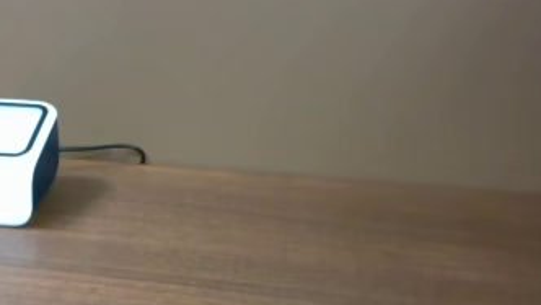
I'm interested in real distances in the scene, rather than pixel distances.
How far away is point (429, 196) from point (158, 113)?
320 mm

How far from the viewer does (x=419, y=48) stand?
0.593m

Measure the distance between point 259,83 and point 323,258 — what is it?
0.717 ft

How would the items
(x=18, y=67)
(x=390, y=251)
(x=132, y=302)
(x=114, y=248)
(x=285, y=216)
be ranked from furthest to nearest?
1. (x=18, y=67)
2. (x=285, y=216)
3. (x=390, y=251)
4. (x=114, y=248)
5. (x=132, y=302)

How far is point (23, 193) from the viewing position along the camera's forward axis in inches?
17.85

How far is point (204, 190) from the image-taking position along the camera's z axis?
581mm

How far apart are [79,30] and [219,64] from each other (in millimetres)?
160

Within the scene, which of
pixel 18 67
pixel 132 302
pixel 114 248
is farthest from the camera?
pixel 18 67

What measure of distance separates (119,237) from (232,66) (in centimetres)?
23.1

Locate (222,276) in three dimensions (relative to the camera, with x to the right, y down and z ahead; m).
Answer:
(-0.041, 0.103, 0.435)

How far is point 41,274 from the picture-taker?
1.332ft

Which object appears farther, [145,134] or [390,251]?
[145,134]

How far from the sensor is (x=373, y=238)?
0.522 m

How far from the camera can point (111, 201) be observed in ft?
1.752

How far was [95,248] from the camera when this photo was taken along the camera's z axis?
45.0cm

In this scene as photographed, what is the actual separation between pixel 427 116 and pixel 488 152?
84mm

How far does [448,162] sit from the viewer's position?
64.6 centimetres

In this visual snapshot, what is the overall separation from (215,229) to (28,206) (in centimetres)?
17.7

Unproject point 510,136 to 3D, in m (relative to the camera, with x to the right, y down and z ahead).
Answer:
(0.264, -0.017, 0.636)

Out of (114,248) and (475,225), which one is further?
(475,225)

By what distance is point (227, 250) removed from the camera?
0.473 m

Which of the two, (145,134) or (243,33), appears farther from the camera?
(145,134)

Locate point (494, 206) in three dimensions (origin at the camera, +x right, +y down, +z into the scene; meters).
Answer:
(0.241, 0.060, 0.616)
